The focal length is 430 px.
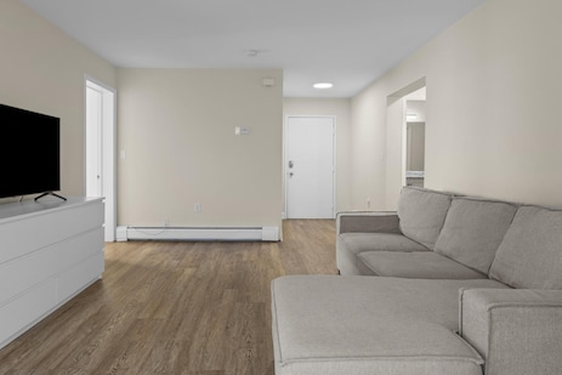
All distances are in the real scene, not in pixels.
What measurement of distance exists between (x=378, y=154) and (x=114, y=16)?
164 inches

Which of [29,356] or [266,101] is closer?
[29,356]

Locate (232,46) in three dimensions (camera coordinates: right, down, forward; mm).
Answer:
(-537, -1555, 4669)

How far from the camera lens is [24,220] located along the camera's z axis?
2632 millimetres

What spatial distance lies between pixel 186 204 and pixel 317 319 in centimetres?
453

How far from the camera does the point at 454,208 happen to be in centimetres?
310

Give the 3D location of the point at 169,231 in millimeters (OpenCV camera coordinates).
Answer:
(-1536, 596, 5889)

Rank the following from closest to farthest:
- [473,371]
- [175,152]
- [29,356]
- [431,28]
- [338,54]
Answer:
[473,371] < [29,356] < [431,28] < [338,54] < [175,152]

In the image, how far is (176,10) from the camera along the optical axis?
11.6 ft

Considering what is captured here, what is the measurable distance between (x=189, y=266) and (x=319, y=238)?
7.83 ft

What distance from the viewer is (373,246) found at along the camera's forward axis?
3.30 meters

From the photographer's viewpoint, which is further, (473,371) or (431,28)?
(431,28)

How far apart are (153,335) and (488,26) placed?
3.27m

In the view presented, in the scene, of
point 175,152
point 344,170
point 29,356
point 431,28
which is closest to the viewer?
point 29,356

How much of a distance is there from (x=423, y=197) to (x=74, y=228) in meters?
2.85

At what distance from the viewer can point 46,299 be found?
2922 mm

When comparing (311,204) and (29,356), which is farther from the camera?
(311,204)

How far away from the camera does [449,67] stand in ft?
13.0

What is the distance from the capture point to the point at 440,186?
4240 mm

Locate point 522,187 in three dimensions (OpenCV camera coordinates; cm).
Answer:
(162, 0, 291)

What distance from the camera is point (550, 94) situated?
103 inches

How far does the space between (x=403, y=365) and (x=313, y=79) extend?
5.56 meters

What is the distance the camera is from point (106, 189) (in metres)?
5.69
